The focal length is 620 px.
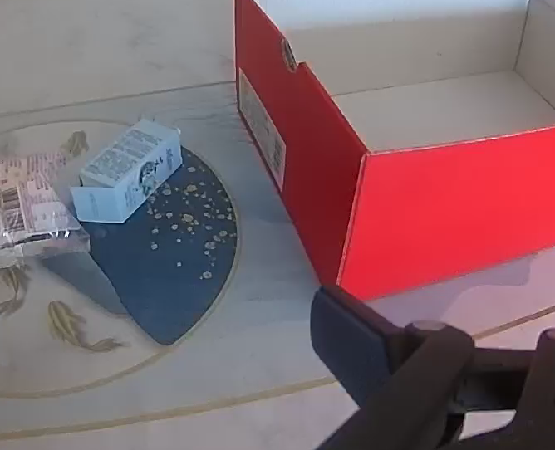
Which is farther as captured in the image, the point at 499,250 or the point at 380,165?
the point at 499,250

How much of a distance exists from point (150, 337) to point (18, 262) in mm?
90

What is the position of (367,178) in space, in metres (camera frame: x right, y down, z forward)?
(0.042, -0.021, 0.284)

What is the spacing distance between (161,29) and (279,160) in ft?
0.871

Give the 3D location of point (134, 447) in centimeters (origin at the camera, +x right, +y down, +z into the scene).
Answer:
(-6.5, 10.9, 28.1)

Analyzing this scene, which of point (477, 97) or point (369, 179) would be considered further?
point (477, 97)

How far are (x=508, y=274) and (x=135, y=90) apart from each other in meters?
0.331

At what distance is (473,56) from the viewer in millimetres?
527

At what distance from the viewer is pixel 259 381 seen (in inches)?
12.42

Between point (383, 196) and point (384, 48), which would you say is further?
point (384, 48)

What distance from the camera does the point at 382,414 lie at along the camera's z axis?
0.245ft

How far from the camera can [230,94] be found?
50.7 cm

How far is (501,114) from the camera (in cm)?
50.0

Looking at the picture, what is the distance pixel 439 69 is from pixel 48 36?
0.383 metres

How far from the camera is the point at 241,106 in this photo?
0.468 meters

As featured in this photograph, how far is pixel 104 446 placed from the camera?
0.280 meters

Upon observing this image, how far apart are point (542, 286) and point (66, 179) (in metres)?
0.332

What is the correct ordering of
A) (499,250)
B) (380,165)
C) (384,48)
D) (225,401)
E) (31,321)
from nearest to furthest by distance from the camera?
(380,165)
(225,401)
(31,321)
(499,250)
(384,48)

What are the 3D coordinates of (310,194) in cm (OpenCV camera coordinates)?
(1.9, -1.7, 35.7)

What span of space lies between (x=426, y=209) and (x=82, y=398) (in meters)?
0.200

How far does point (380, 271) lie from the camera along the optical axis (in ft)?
1.115

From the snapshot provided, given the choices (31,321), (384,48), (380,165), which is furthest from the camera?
(384,48)

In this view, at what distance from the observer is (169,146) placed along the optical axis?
16.19 inches
